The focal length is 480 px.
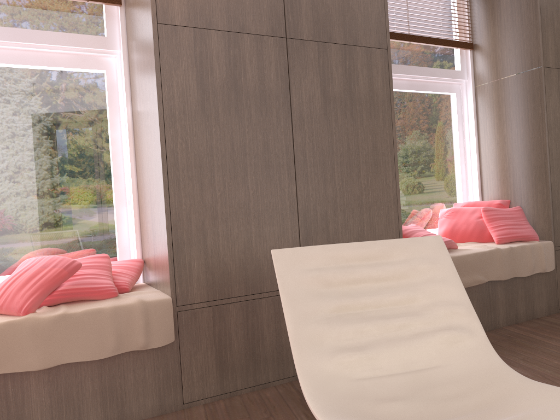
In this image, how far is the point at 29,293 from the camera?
2059mm

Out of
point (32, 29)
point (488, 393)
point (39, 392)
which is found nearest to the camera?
point (488, 393)

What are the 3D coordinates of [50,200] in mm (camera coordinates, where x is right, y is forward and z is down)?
(-1268, 2675, -50)

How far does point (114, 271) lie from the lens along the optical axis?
2.53 metres

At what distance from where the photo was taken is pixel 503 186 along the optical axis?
387 cm

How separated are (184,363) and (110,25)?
6.27 feet

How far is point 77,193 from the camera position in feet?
8.99

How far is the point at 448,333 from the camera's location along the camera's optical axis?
1.67 m

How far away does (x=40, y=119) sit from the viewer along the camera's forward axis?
2.66 metres

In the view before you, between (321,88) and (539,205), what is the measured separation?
2053 mm

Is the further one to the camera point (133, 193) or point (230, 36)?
point (133, 193)

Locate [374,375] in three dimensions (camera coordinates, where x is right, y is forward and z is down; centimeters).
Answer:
(31, 158, 54)

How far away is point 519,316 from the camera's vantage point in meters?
3.35

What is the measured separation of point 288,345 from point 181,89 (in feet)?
4.56

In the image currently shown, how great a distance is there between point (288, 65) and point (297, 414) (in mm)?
1717

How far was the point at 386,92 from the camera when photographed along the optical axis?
2861mm

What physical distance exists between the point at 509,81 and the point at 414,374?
9.77ft

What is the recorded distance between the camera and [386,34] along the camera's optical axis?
2.87m

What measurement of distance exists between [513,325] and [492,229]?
69 centimetres

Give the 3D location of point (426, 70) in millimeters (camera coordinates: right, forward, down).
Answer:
(1171, 3868, -1110)

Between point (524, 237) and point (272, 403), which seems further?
point (524, 237)

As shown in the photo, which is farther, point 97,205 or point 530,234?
point 530,234

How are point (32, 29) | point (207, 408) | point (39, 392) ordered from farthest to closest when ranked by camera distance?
point (32, 29), point (207, 408), point (39, 392)
